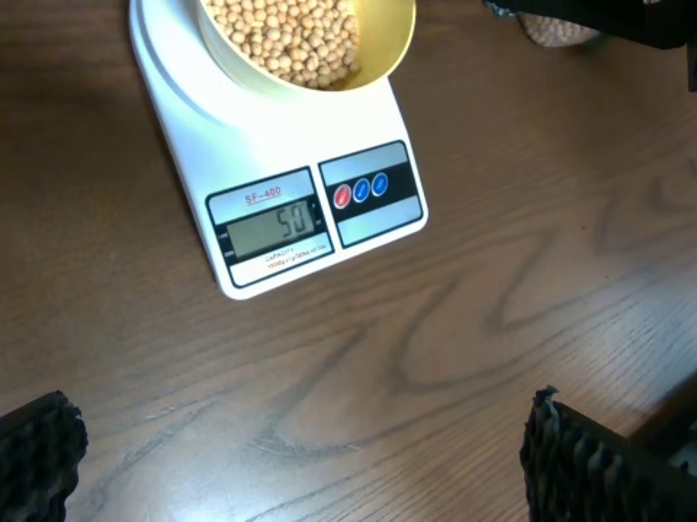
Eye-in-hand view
Along the line the hand is pointing, how far ahead of the fingertips does the white scale located at (298, 171) lie, in millimetres? 210 millimetres
Along the line the hand is pointing, how far ahead of the fingertips does the pale yellow bowl located at (385, 29) lie, in millimetres? 222 millimetres
Would the gripper have to move left or right to meet the pale yellow bowl located at (385, 29)? right
In the gripper's camera frame: up or down to point at the pale yellow bowl located at (385, 29)? up
side-to-side offset of the white scale located at (298, 171) from fingertips
I need it in millimetres. left 6 millimetres
